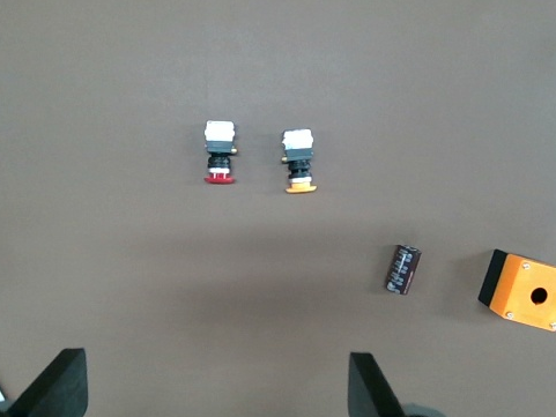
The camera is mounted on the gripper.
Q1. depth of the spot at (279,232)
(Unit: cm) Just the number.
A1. 60.5

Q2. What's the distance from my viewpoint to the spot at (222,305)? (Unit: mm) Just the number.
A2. 616

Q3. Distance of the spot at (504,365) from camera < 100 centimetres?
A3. yes

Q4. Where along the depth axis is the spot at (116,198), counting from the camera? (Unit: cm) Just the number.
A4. 58.8

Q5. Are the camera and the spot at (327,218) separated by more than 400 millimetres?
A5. yes

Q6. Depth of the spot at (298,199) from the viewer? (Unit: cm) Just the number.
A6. 60.0

